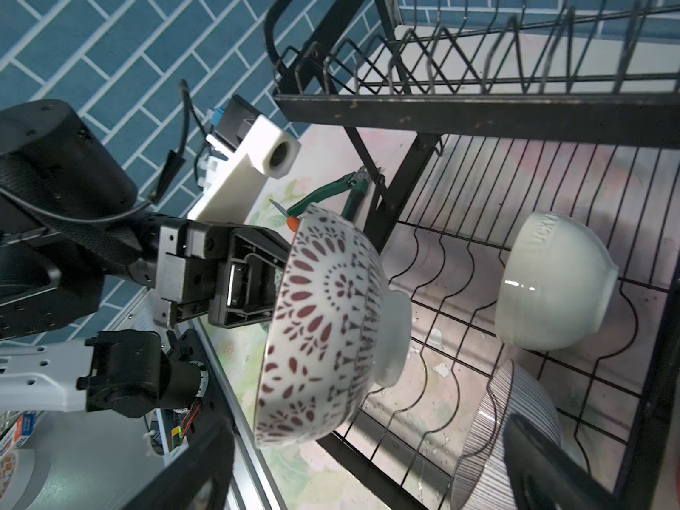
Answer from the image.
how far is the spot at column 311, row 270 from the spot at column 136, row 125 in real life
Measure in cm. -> 57.6
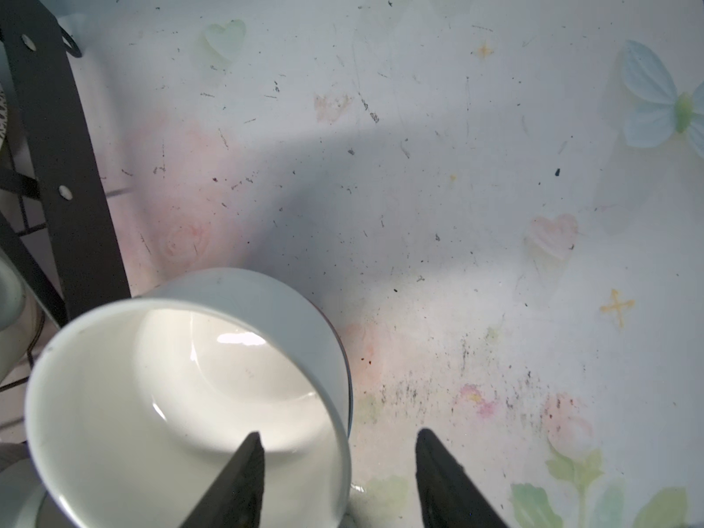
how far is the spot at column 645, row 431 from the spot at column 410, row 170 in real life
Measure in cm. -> 24.6
